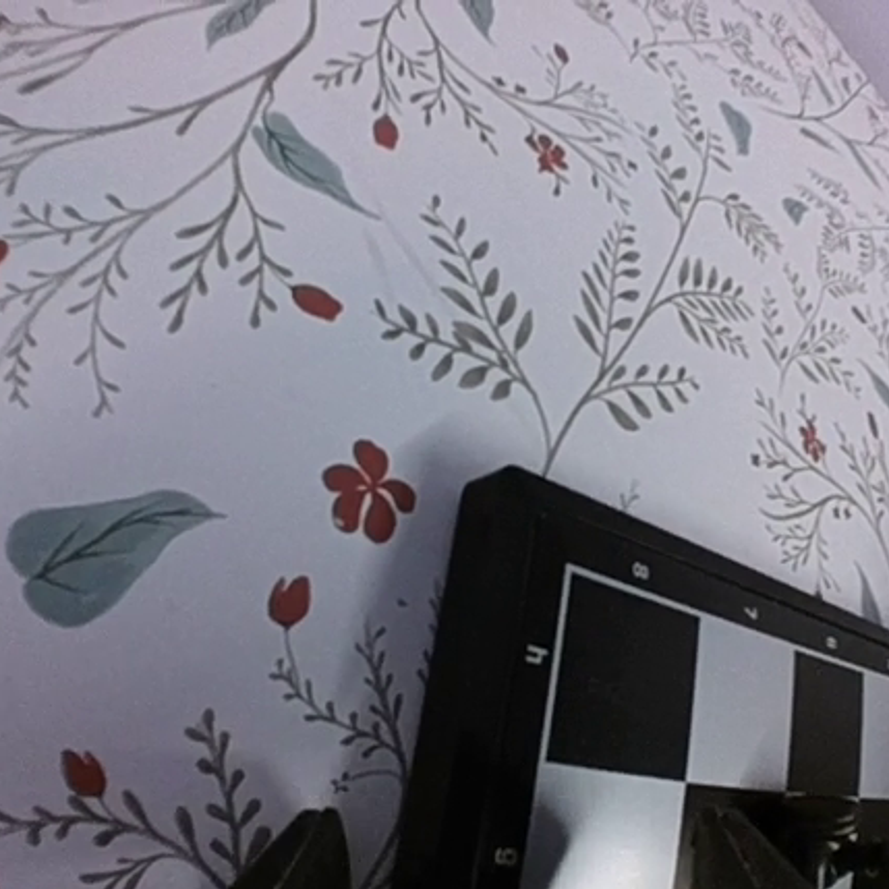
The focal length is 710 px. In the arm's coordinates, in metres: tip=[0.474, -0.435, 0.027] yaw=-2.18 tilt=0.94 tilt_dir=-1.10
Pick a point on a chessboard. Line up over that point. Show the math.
Chessboard: pixel (628, 682)
Going straight down, the gripper lands at: (504, 841)
Gap right in the image ≈ 0.025 m
Gap up in the image ≈ 0.026 m
Image right, in the arm's axes = (cos(yaw), sin(yaw)) = (cos(-2.18), sin(-2.18)) = (-0.572, -0.820)
Image up, in the arm's axes = (-sin(yaw), cos(yaw)) = (0.820, -0.572)
Move = gap right · image right + gap up · image up = 0.025 · (-0.572, -0.820) + 0.026 · (0.820, -0.572) = (0.007, -0.035) m
Goal = tip + move = (0.474, -0.435) + (0.007, -0.035) = (0.481, -0.470) m
Distance to move = √(0.007² + (-0.035)²) = 0.036 m
Lined up before moving (within 0.02 m)? 0.036 ≥ 0.02, so no
